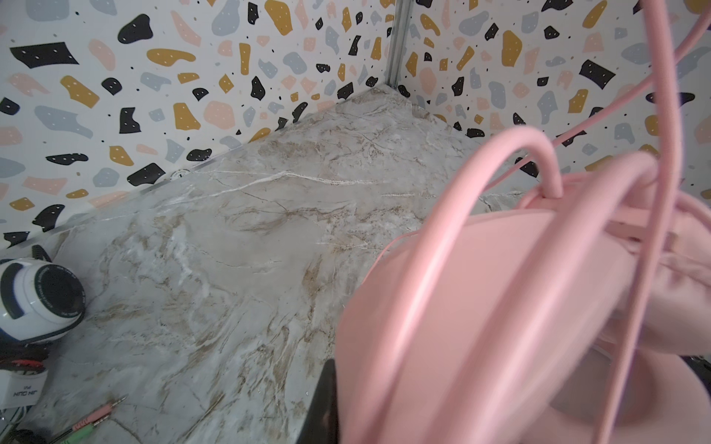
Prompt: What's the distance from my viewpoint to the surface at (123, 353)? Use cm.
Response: The camera is 32.0 centimeters from the surface at (123, 353).

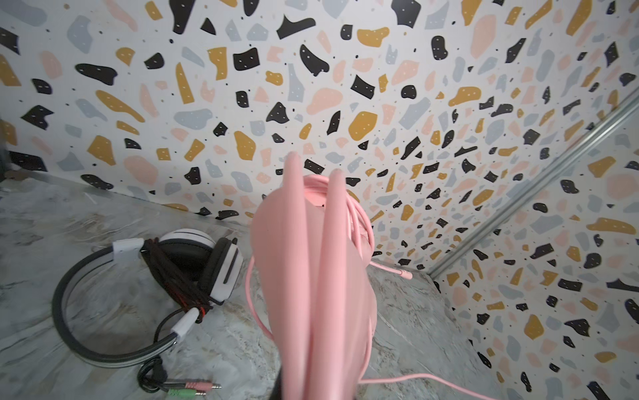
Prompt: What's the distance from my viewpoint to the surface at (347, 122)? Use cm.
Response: The camera is 47.7 centimeters from the surface at (347, 122).

